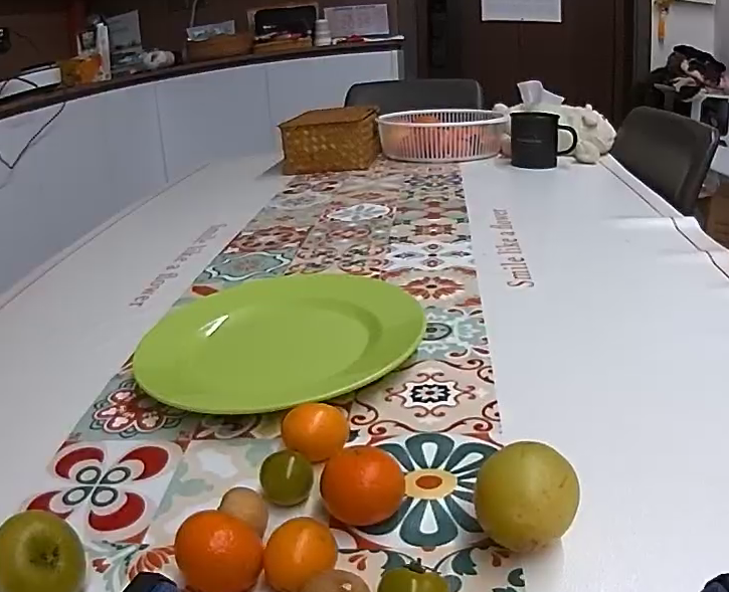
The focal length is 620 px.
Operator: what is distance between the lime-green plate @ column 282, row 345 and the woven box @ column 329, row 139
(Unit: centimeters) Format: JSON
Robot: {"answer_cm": 71.1}
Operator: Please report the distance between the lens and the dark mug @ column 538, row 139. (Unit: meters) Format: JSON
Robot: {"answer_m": 1.039}
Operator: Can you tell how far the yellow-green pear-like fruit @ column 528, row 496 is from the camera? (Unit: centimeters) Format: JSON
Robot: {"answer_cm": 24.4}
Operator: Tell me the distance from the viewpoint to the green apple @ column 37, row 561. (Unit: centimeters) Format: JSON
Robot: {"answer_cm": 23.5}
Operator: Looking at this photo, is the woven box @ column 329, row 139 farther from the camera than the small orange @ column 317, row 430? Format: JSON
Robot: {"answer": true}
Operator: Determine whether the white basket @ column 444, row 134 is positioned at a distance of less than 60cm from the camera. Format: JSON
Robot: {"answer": false}
